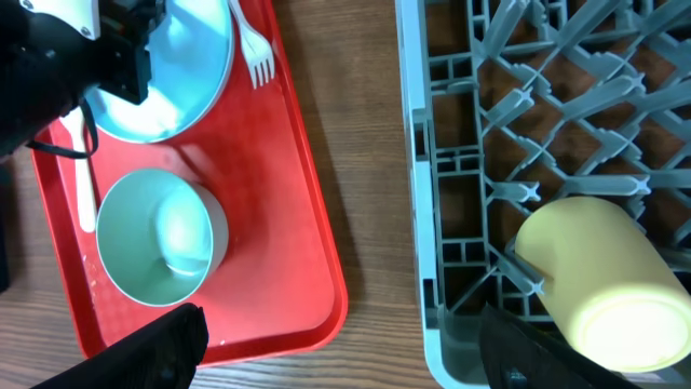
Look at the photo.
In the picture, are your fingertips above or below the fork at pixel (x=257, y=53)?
In the picture, the fingertips are below the fork at pixel (x=257, y=53).
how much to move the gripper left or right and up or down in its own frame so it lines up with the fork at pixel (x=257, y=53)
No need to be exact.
Go 8 centimeters left and 6 centimeters up.
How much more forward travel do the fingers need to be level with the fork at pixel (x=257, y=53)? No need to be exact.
26 centimeters or so.
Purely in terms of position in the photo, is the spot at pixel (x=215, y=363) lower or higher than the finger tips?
In the photo, the spot at pixel (x=215, y=363) appears lower than the finger tips.
